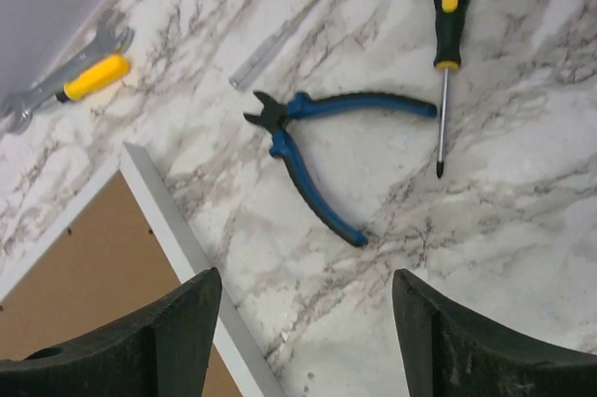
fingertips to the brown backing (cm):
29.9
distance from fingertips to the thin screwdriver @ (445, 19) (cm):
21.0
